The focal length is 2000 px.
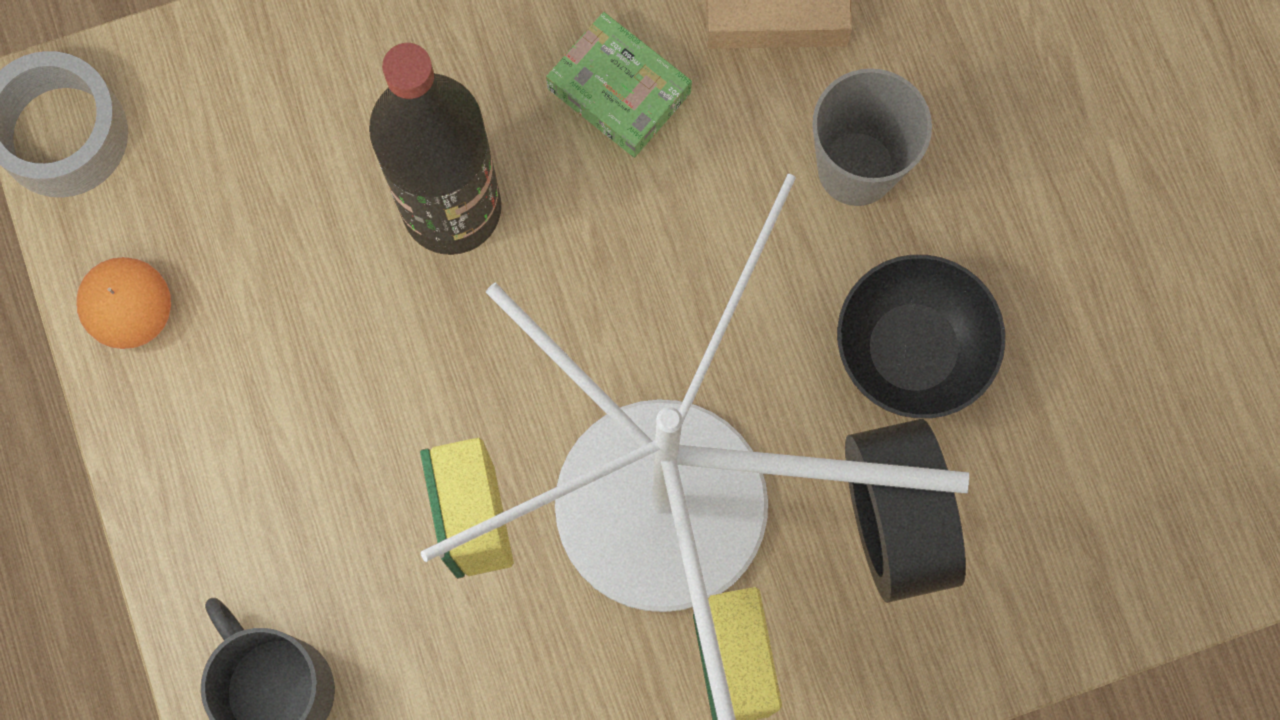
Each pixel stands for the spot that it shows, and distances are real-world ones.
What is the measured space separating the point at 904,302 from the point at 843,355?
79 mm

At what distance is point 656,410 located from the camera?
1.46 meters

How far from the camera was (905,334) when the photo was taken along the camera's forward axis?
1.49 m

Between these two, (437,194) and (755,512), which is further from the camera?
(755,512)

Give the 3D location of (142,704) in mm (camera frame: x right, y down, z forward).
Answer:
(-535, 370, 2145)

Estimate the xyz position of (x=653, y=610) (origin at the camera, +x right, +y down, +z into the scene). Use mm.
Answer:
(10, 180, 1435)

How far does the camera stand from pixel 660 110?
149.4 cm

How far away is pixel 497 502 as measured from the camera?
116.6cm

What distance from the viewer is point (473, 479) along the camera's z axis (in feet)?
3.73

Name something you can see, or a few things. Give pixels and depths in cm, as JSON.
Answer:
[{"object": "bowl", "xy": [921, 336], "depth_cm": 148.4}]

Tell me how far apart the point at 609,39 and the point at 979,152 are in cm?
29.4

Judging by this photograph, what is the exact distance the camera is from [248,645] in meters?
1.41

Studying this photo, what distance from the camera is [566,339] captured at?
148.7 centimetres

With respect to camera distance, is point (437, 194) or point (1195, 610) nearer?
point (437, 194)

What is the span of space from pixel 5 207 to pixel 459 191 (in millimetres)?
1082

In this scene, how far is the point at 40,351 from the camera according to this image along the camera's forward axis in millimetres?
2226

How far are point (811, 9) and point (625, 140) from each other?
172 mm
